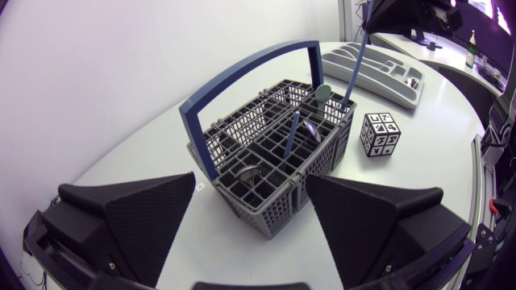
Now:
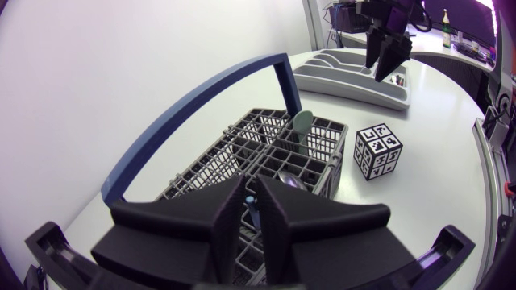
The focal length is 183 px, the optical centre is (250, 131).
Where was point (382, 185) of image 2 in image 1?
[380, 164]
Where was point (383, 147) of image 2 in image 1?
[384, 130]
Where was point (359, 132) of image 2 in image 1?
[366, 115]
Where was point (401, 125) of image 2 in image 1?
[406, 121]
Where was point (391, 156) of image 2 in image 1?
[390, 140]
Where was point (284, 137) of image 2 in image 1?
[307, 102]
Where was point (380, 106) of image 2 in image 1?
[391, 102]
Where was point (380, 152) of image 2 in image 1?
[381, 133]
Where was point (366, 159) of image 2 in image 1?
[369, 138]
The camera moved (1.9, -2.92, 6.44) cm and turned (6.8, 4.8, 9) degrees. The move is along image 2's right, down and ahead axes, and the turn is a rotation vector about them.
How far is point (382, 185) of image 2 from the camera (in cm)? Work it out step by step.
Same point in image 1: (380, 164)
Lens distortion: too large to triangulate
Depth ≈ 22.8 cm
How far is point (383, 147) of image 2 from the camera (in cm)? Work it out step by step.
Same point in image 1: (384, 130)
Lens distortion: too large to triangulate
Depth ≈ 21.6 cm
